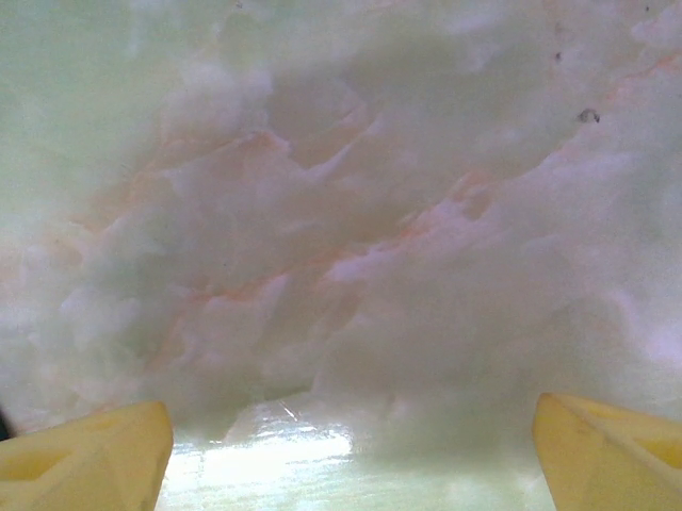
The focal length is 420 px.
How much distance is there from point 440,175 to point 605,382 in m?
0.063

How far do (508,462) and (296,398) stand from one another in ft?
0.179

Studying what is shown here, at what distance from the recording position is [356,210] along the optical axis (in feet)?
0.313

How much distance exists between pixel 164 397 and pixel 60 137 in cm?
6.7

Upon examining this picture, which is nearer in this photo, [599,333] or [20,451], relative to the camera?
[20,451]

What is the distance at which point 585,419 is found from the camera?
75 millimetres

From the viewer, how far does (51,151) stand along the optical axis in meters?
0.097

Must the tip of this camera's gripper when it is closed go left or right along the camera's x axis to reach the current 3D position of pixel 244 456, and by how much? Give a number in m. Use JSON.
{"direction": "left", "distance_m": 0.027}

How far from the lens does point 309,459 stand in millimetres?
103

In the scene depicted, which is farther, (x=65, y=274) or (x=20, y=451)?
(x=65, y=274)

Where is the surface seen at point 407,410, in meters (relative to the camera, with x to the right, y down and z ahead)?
(0.015, 0.037, 0.101)

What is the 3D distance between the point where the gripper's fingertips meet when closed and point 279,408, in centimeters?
2.0

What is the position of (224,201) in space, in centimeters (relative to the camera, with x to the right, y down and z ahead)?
(-2.8, -1.3, 9.6)

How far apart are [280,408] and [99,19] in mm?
100

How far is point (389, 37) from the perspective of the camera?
9.0cm

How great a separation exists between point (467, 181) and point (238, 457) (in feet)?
0.287

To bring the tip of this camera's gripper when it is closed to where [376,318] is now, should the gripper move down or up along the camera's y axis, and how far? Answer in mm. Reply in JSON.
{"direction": "up", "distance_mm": 22}

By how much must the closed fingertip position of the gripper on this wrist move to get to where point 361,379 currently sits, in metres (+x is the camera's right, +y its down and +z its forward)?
(0.003, -0.007, 0.007)

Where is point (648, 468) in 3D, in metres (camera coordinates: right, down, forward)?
(0.045, 0.031, 0.060)

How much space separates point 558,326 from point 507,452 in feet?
0.111

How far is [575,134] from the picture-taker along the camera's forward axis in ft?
0.299

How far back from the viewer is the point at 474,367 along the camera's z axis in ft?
0.323

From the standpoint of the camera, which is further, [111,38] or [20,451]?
[111,38]

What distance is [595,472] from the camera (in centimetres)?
7.2

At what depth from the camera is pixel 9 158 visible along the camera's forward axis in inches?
3.83
